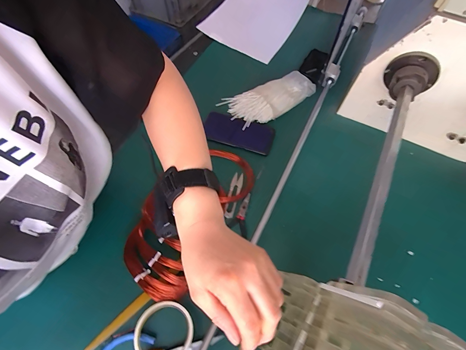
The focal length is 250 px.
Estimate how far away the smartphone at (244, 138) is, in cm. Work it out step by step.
Edges: (204, 123), (273, 142)
True size parallel to the image plane ≈ 16.8 cm
Size in pixels = sqrt((273 - 204)^2 + (142 - 123)^2) = 72 px
Depth = focal length * true size / size in pixels = 250 * 16.8 / 72 = 58.3 cm
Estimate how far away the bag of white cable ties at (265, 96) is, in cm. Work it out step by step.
Edges: (231, 118), (315, 85)
True size parallel to the image plane ≈ 22.1 cm
Size in pixels = sqrt((315 - 231)^2 + (118 - 85)^2) = 90 px
Depth = focal length * true size / size in pixels = 250 * 22.1 / 90 = 61.4 cm
